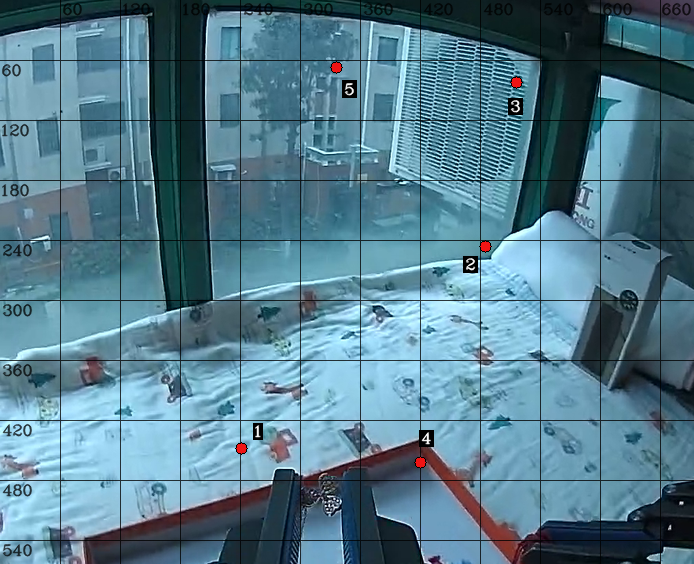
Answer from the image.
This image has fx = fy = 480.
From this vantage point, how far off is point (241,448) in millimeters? 412 millimetres
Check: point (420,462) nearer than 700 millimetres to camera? yes
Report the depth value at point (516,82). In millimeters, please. 716 millimetres
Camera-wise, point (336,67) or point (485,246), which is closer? point (336,67)
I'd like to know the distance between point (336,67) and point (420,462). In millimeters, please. 447 millimetres
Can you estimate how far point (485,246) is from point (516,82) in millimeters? 295 millimetres
